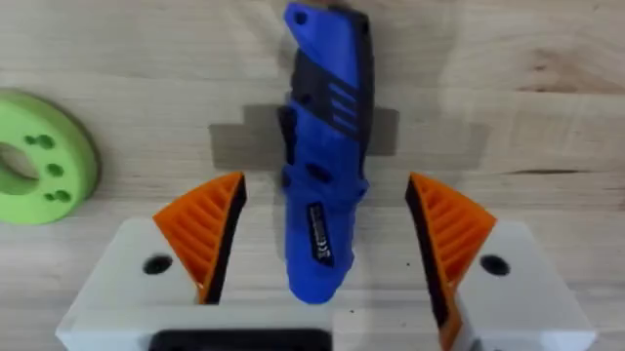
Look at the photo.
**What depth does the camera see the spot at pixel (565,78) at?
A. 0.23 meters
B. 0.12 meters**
A. 0.23 meters

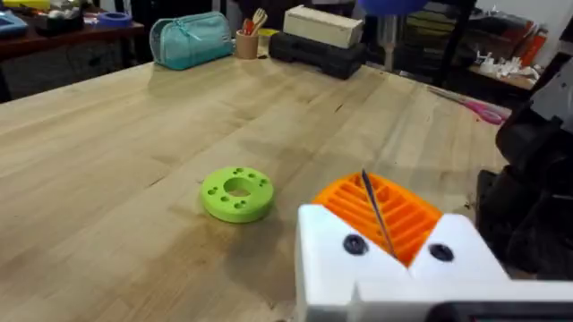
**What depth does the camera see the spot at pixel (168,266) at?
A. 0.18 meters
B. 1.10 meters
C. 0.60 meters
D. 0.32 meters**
D. 0.32 meters

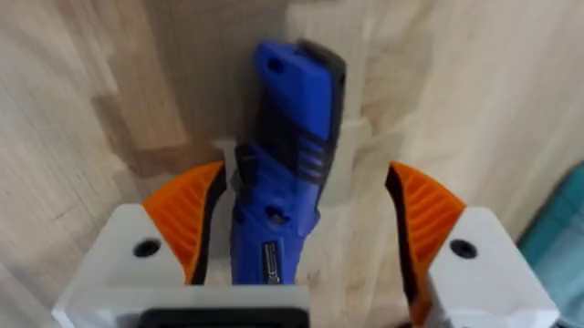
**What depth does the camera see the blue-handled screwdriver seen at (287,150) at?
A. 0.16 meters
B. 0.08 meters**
A. 0.16 meters

